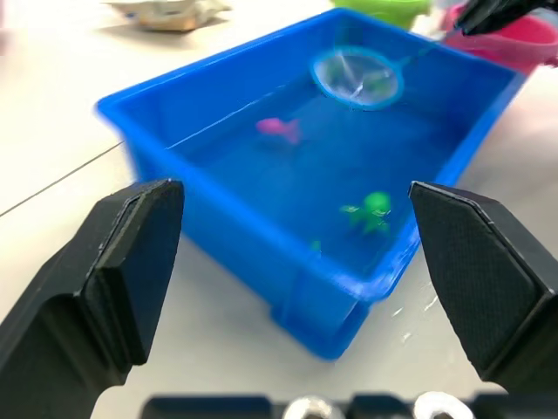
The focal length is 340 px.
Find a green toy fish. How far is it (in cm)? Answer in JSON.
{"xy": [377, 205], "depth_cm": 23.5}
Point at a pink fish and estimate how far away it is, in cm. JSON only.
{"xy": [272, 126], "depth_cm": 30.1}
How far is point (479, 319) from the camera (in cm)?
6.8
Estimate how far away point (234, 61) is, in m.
0.260
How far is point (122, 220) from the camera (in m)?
0.066
